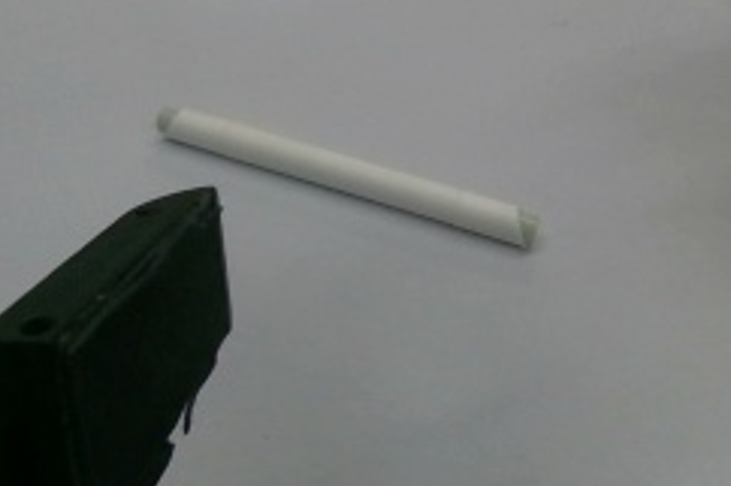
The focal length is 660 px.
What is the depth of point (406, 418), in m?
0.172
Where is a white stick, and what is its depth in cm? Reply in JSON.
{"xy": [487, 215], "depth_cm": 21.9}
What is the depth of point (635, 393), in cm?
18.3
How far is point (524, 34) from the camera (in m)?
0.335
